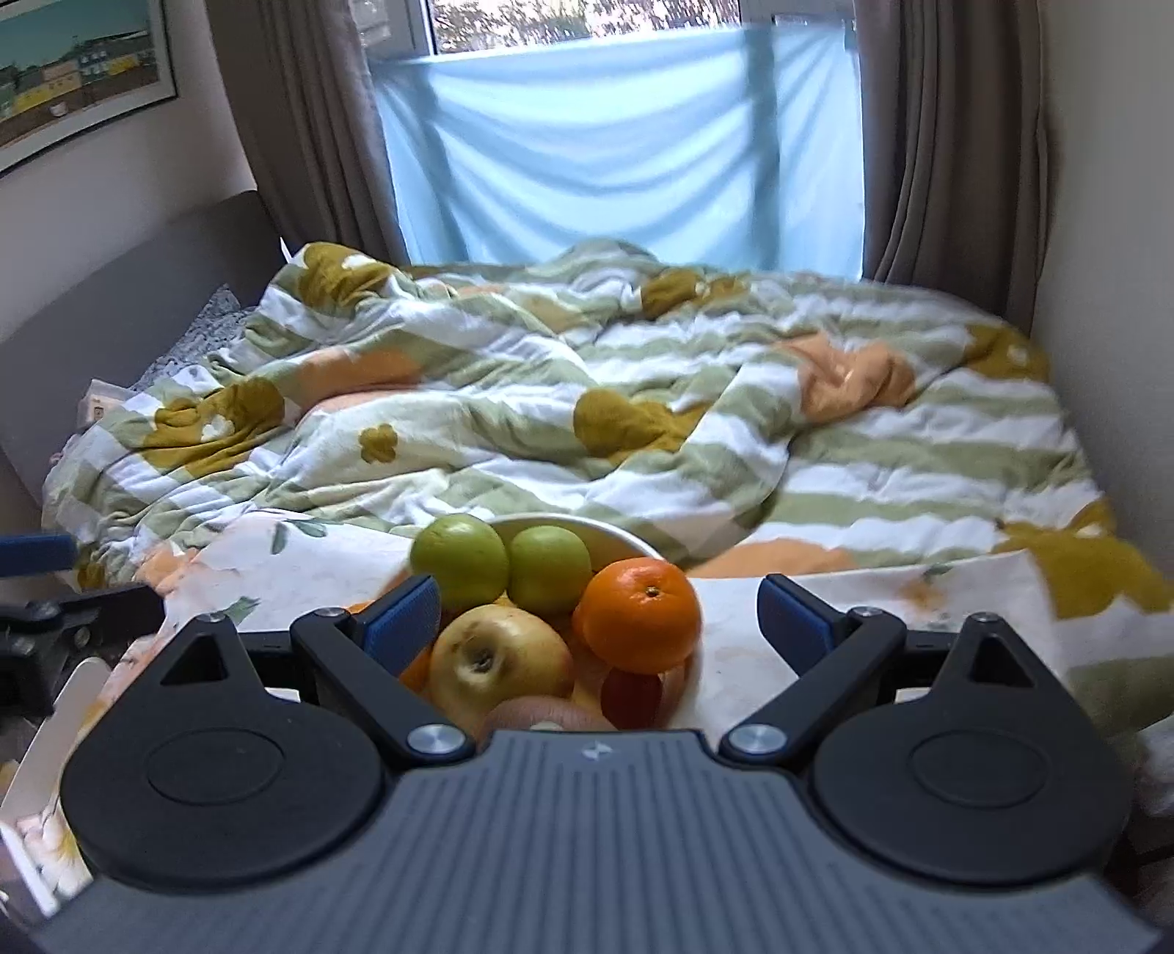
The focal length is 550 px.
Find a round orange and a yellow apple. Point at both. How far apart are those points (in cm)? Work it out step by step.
Round orange: at (637, 614), depth ~ 23.4 cm
Yellow apple: at (495, 654), depth ~ 23.1 cm
Gap in the image plane ~ 6.6 cm
Depth gap = 23.4 - 23.1 = 0.3 cm
Total distance = sqrt(gap in the image plane**2 + depth gap**2) = sqrt(6.6**2 + 0.3**2) = 6.6 cm
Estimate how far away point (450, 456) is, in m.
0.736
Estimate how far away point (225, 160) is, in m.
1.202
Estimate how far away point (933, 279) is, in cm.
105.4
